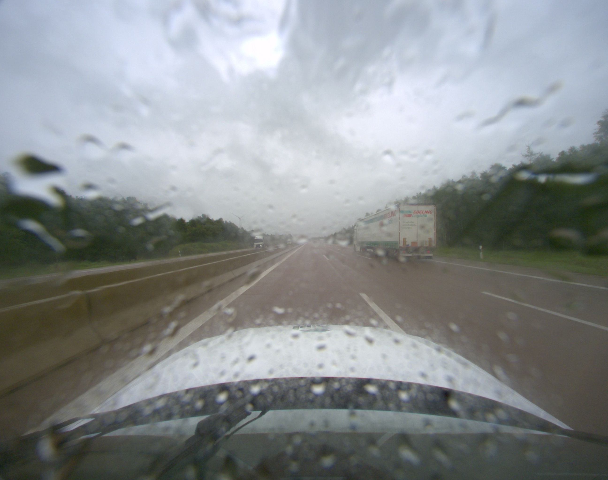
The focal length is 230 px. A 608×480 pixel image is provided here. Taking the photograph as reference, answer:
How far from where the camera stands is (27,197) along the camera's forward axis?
44130 mm

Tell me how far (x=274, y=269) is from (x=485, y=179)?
147 feet

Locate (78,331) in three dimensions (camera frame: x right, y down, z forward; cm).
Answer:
(-321, 128, 317)

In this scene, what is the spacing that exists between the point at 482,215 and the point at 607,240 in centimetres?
1555

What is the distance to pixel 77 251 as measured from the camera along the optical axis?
152ft

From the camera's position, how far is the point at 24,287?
14.6 ft

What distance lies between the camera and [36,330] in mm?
2690

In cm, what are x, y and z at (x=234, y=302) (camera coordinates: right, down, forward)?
(-187, 160, 577)

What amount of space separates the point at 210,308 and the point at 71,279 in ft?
11.0

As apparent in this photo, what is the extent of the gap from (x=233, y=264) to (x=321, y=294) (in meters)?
4.84

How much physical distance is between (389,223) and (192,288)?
12361 millimetres

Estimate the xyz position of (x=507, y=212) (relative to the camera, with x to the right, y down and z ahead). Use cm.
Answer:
(2416, -317, 2755)

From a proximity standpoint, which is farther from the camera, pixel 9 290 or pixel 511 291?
pixel 511 291

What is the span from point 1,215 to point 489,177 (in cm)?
5602

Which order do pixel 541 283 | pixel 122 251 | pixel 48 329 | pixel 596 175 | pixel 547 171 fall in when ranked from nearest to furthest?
pixel 48 329 < pixel 541 283 < pixel 596 175 < pixel 547 171 < pixel 122 251

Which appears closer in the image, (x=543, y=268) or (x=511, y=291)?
(x=511, y=291)

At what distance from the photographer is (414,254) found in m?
13.8

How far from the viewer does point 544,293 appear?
245 inches

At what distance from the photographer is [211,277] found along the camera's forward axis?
750cm

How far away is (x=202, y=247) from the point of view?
185 feet

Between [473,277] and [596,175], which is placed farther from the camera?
[596,175]

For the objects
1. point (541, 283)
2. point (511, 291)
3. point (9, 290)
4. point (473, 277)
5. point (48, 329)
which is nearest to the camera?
point (48, 329)

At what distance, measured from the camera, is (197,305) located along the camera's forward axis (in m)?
5.45
